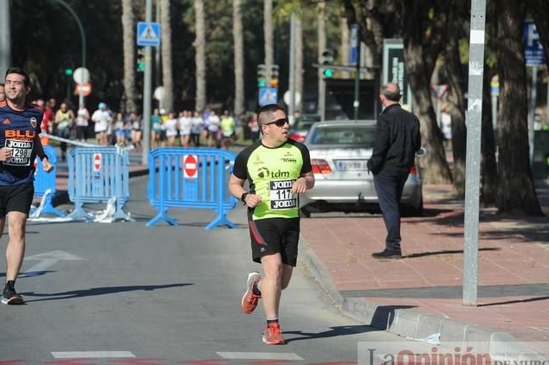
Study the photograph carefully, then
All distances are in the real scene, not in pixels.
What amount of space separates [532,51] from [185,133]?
26733mm

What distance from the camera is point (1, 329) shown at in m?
9.33

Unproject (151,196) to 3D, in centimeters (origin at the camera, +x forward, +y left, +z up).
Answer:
(1887, 180, -21)

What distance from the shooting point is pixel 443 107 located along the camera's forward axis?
59382 millimetres

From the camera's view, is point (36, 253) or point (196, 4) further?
point (196, 4)

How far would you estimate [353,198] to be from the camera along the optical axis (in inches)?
750

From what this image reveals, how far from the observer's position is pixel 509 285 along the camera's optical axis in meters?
11.8

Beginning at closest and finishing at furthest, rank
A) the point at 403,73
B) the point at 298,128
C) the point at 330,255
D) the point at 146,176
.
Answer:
the point at 330,255 < the point at 403,73 < the point at 146,176 < the point at 298,128

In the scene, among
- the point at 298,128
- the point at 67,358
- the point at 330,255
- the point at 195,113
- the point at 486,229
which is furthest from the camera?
the point at 195,113

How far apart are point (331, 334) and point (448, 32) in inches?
757

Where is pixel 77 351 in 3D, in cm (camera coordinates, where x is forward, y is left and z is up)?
(837, 129, -110)

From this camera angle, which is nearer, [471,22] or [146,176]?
[471,22]

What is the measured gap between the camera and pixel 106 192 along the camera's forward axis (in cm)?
1942

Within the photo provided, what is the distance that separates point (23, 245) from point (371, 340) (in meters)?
3.32

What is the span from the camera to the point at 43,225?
61.6 ft

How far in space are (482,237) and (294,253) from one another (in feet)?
25.7

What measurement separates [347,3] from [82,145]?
10.4 metres

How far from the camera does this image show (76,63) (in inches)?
3020

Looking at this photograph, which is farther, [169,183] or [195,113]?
[195,113]

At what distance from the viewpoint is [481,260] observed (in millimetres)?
13815

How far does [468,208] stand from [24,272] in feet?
16.8

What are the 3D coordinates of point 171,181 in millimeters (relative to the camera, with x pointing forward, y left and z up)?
(18851, 1520, 19)

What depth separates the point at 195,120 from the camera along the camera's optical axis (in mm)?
52087
